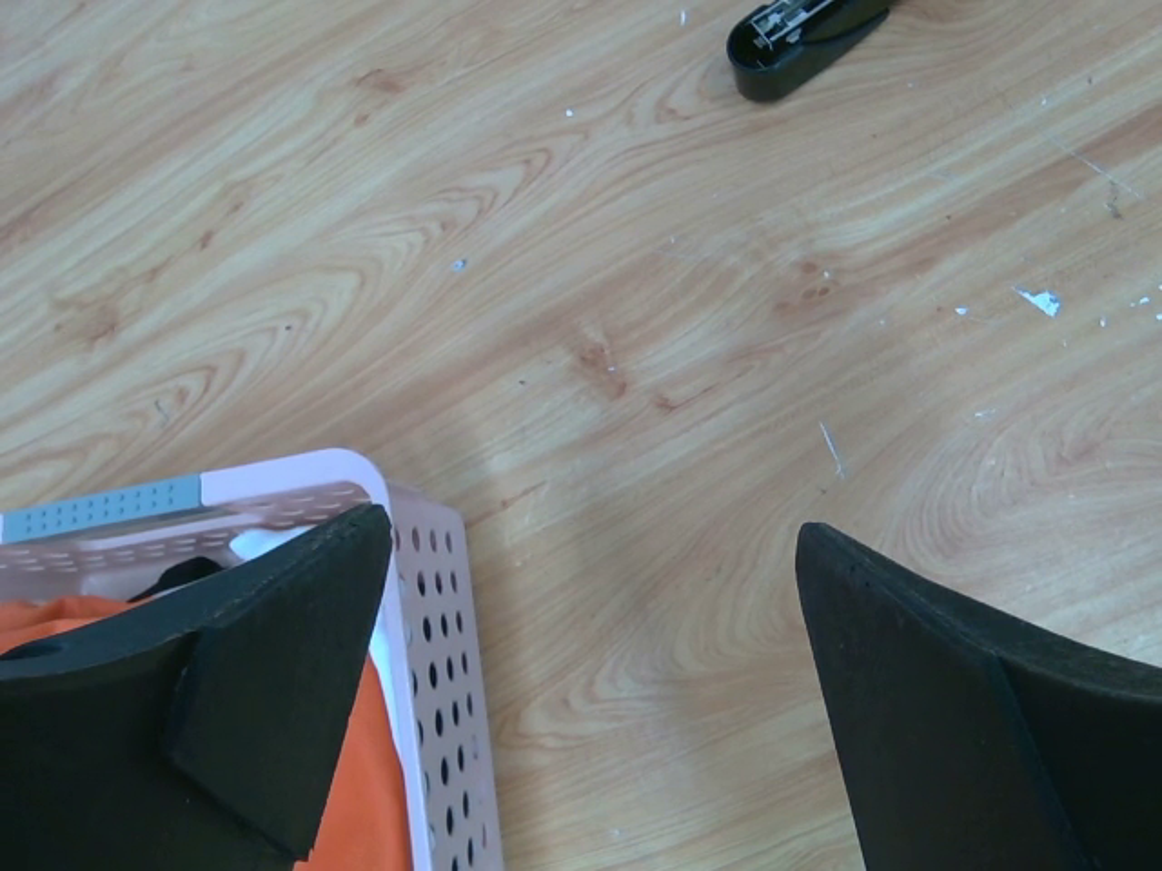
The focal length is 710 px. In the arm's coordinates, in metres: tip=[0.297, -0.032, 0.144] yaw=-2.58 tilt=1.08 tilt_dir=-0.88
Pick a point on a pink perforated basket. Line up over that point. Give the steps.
Pink perforated basket: pixel (106, 545)
Where the gripper would land: (672, 555)
Offset right in the image ~ -0.202 m
Offset up in the image ~ -0.002 m
Image right, in the arm's axes = (cos(yaw), sin(yaw)) = (cos(-2.58), sin(-2.58)) = (-0.846, -0.533)
Image up, in the arm's axes = (-sin(yaw), cos(yaw)) = (0.533, -0.846)
Move = offset right * image right + offset up * image up = -0.202 * (-0.846, -0.533) + (-0.002) * (0.533, -0.846) = (0.170, 0.109) m
Goal = tip + move = (0.297, -0.032) + (0.170, 0.109) = (0.467, 0.077) m
Length of the move = sqrt(0.170**2 + 0.109**2) = 0.202 m
Lined up before moving (within 0.02 m)? 0.202 >= 0.02, so no
